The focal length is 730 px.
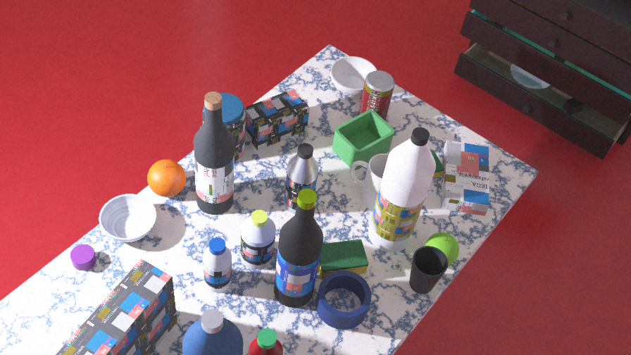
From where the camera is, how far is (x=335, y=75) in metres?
1.750

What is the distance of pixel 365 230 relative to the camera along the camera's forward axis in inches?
58.99

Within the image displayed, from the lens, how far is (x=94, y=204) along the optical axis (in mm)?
2283

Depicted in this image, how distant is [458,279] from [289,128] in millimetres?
909

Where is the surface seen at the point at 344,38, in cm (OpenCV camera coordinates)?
(11.6, -55.0, 288.5)

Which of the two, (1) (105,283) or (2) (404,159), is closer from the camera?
(2) (404,159)

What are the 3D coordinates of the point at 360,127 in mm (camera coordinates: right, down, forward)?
(101, -113, 1643)

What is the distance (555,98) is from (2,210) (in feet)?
6.497

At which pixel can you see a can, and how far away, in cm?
(377, 93), 159.2 cm

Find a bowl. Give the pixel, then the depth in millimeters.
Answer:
[351,74], 1772 millimeters

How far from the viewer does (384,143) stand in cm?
159.6

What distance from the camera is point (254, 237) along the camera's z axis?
1342 mm

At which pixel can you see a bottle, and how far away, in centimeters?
[402, 192], 131.9 centimeters

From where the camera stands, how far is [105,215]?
56.24 inches

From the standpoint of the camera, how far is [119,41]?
9.017 feet

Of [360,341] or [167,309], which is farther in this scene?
[360,341]

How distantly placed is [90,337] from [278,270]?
0.343 metres

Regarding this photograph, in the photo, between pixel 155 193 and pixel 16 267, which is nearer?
pixel 155 193

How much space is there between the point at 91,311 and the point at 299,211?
1.483ft

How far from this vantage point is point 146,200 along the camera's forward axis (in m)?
1.445
